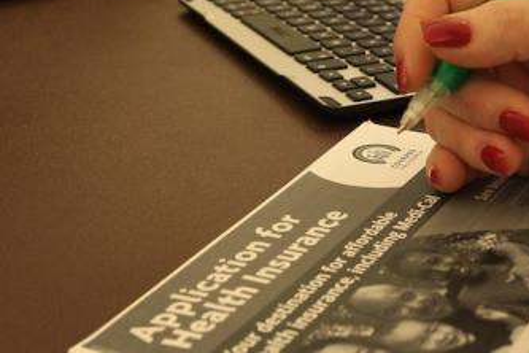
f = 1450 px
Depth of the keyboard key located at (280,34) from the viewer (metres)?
1.028
